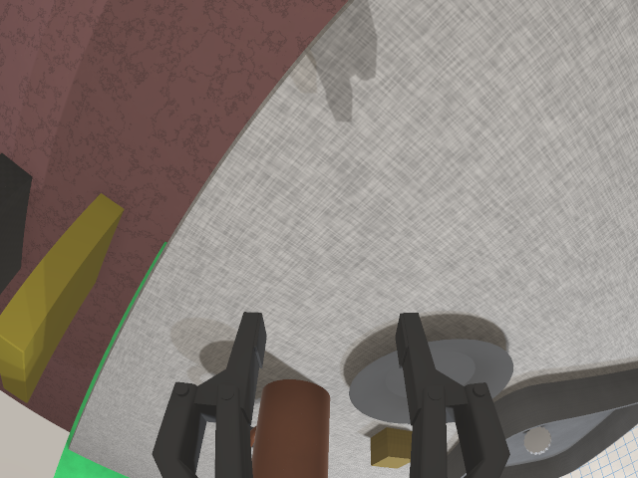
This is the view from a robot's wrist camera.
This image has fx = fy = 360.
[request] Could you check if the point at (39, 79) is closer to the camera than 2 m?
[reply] Yes.
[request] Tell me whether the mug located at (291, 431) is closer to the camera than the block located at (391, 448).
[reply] Yes.
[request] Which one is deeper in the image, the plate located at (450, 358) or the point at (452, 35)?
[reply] The plate located at (450, 358).
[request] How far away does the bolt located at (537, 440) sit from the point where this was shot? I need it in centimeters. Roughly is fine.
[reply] 37 cm.
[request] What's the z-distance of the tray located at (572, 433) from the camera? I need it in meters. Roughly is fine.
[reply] 0.42 m.
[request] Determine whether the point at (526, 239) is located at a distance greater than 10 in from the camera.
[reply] No.
